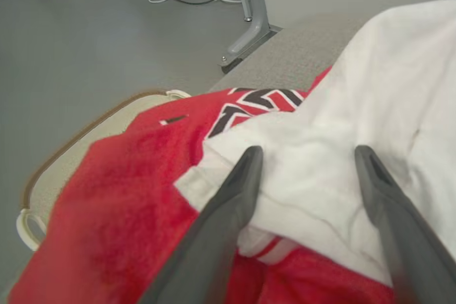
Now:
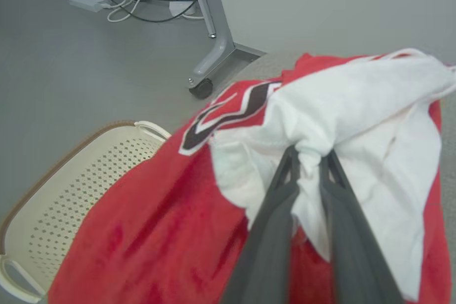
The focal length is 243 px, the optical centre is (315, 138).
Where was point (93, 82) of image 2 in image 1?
[130, 57]
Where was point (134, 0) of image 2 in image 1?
out of view
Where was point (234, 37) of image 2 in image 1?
[270, 19]
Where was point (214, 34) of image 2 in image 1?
[249, 18]
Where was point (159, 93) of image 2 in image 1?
[191, 71]
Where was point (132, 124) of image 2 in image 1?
[164, 93]
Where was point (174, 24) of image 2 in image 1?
[211, 7]
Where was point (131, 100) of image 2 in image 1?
[165, 76]
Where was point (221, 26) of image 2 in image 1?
[257, 7]
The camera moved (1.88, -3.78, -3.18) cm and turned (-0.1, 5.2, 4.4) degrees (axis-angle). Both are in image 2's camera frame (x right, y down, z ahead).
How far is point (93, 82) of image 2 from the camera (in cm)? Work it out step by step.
Match in image 1: (130, 57)
Lens distortion: too large to triangulate
Depth by eye ≈ 78.5 cm
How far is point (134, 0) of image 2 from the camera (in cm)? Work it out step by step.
Match in image 1: out of view, so can't triangulate
Depth by eye ≈ 101.0 cm
